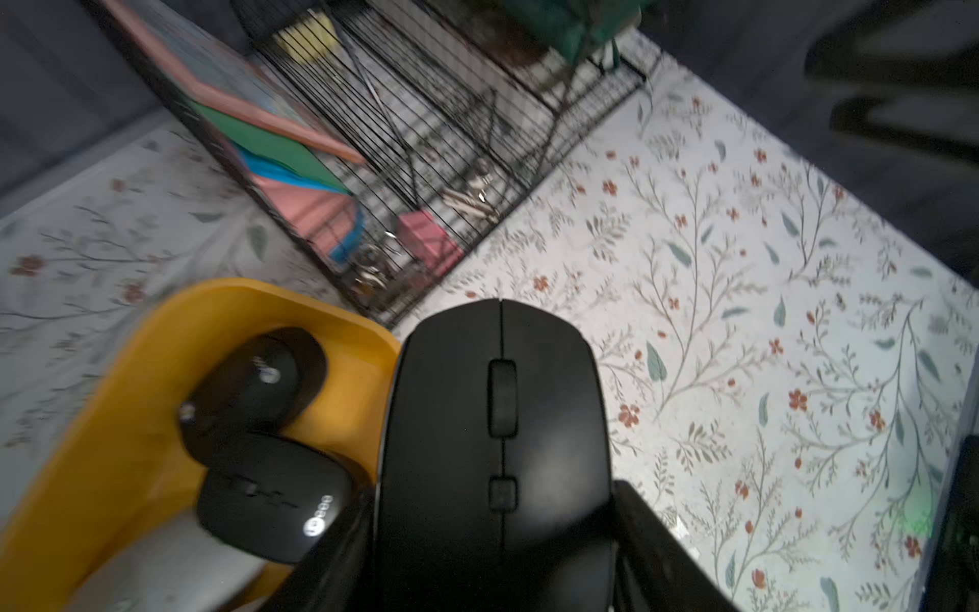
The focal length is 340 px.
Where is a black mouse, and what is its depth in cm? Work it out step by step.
Pixel: (263, 385)
Edge pixels: (221, 362), (280, 428)
Apparent size = √((280 − 221)² + (428 − 362)²) = 89 px
Actual size ≈ 5.6 cm
Depth = focal length × actual size / apparent size = 340 × 5.6 / 89 = 21.4 cm
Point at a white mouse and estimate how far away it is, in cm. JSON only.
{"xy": [175, 572], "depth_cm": 18.0}
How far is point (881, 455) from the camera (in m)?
0.300
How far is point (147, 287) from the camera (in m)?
0.261
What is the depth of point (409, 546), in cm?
6.8
